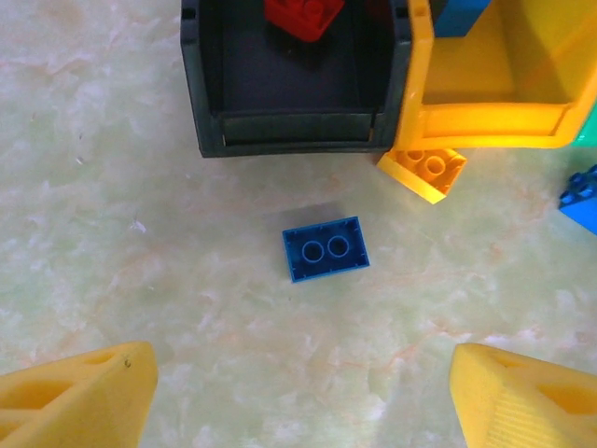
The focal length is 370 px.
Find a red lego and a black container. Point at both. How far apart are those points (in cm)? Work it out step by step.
Red lego: at (305, 19), depth ≈ 25.4 cm
Black container: at (272, 93), depth ≈ 26.2 cm
Difference across the image ≈ 5.5 cm
Depth difference = 26.2 − 25.4 = 0.8 cm
Total distance = √(difference across the image² + depth difference²) = √(5.5² + 0.8²) = 5.6 cm
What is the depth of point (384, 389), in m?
0.229
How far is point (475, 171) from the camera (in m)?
0.264
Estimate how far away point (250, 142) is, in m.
0.223
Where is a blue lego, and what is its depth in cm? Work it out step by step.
Location: (324, 249)
Edge pixels: (287, 257), (363, 240)
Span in the image = √((363 − 287)² + (257 − 240)²) = 78 px
Physical span ≈ 4.8 cm
Distance = focal length × physical span ÷ span in the image = 370 × 4.8 ÷ 78 = 22.8 cm
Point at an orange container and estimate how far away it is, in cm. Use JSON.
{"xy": [513, 84], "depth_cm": 27.6}
